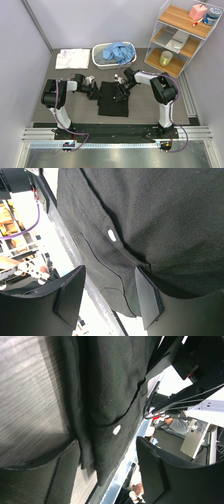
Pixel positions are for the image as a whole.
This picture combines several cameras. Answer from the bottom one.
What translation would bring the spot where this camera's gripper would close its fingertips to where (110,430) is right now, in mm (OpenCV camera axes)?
(2, -9, -16)

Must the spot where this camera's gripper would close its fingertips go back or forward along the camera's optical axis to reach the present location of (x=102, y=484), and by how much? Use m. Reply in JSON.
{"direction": "forward", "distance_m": 0.078}

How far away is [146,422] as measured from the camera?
0.753 metres

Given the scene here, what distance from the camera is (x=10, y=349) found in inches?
2.45

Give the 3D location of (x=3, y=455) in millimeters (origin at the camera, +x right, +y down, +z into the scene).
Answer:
(-62, 20, 77)

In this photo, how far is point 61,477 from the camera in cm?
9.0

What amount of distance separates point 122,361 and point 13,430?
87mm

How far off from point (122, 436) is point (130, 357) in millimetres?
93

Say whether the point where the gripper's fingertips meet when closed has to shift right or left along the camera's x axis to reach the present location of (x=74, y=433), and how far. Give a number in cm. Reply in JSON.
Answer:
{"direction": "left", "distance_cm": 3.4}

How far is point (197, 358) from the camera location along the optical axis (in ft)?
0.621

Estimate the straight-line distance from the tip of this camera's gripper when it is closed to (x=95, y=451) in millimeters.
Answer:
23

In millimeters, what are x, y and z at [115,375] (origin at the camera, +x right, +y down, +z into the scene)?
(2, -33, 101)

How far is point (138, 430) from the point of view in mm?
577

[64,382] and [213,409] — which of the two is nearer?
[64,382]

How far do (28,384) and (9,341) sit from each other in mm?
21

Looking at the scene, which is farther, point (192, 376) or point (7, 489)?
point (192, 376)

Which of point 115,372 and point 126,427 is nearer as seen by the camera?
point 115,372

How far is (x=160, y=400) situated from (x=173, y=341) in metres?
0.372

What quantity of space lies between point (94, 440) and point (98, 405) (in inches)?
1.78

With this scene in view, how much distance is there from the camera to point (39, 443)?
10.0cm

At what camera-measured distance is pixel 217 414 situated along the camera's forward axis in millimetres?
423

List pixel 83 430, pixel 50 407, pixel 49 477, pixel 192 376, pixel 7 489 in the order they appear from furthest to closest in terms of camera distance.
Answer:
pixel 192 376 → pixel 83 430 → pixel 50 407 → pixel 49 477 → pixel 7 489

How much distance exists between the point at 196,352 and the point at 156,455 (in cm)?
17.2

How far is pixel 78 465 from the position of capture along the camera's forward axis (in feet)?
0.566

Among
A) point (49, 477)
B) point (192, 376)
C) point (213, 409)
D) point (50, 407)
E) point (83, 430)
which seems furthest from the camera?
point (213, 409)

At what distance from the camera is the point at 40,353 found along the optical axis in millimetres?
76

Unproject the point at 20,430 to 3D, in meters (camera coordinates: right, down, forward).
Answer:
(-0.055, 0.006, 0.082)
